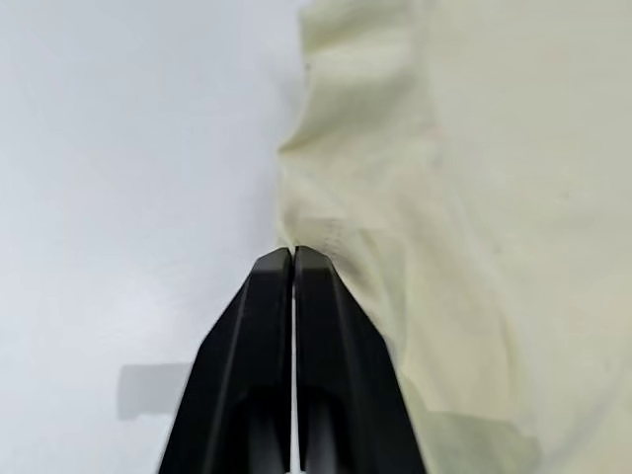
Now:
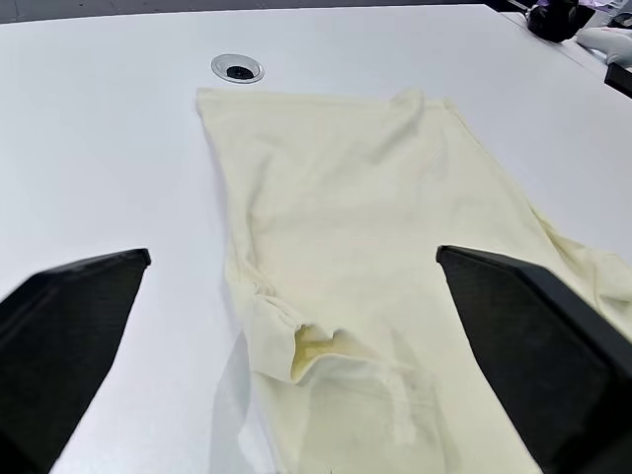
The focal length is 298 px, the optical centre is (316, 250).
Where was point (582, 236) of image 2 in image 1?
out of view
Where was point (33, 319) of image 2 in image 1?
on the gripper
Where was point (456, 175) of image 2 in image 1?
out of view
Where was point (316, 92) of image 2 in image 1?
out of view
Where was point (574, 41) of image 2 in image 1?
out of view
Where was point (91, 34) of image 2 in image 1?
out of view
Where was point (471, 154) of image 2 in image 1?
out of view
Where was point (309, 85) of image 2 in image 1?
out of view
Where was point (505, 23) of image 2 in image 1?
out of view
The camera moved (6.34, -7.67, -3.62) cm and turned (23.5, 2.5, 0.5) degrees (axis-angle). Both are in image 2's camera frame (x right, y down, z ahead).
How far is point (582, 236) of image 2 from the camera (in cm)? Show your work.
In image 1: out of view, so can't triangulate
Depth ~ 31.3 cm
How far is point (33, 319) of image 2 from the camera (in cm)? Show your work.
In image 1: it moves with the camera, so can't triangulate
Depth ~ 5.7 cm
